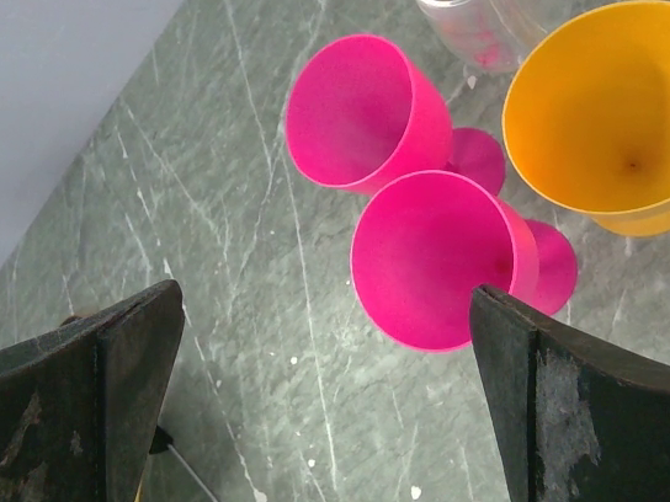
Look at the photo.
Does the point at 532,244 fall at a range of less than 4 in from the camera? nope
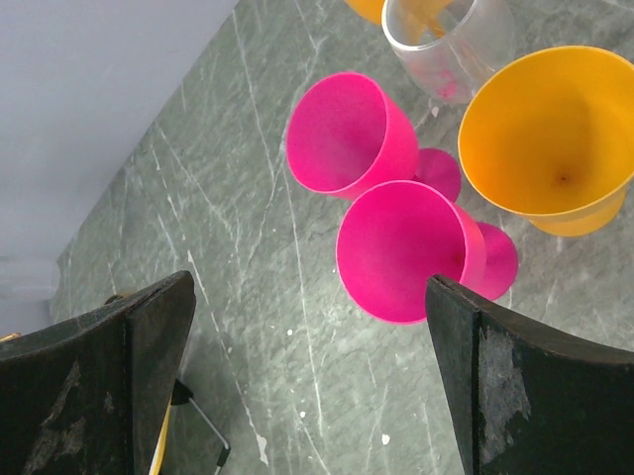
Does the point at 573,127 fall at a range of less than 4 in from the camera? nope
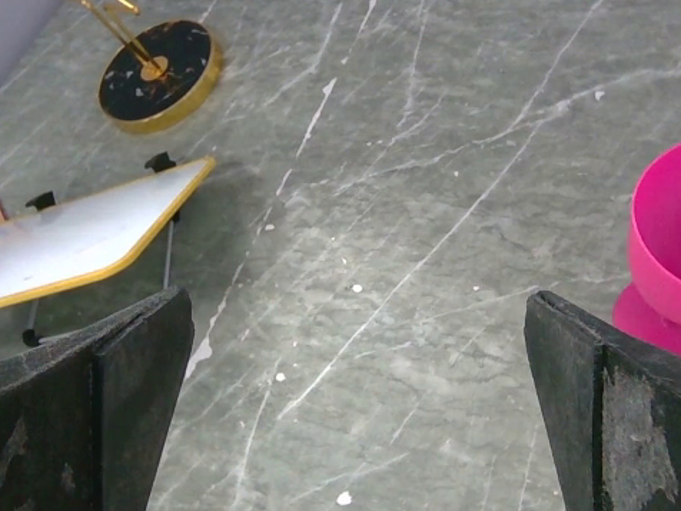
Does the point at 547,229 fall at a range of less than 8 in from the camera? nope
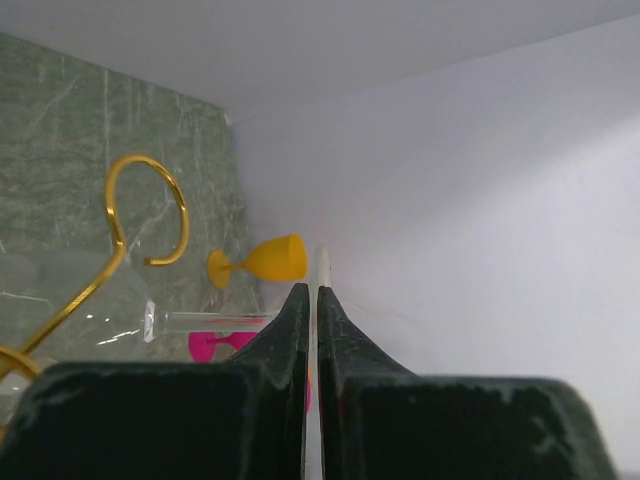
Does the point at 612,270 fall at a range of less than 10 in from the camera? nope
